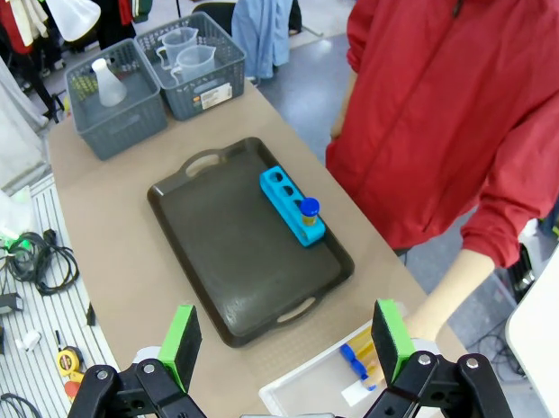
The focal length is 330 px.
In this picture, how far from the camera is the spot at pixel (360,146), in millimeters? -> ~650 millimeters.
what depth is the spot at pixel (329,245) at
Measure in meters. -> ~0.645 meters.
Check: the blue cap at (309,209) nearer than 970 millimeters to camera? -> Yes.
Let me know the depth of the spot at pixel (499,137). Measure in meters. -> ~0.418 meters.
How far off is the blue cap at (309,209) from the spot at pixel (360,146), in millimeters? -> ~195 millimeters.
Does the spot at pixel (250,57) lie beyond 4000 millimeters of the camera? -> No.
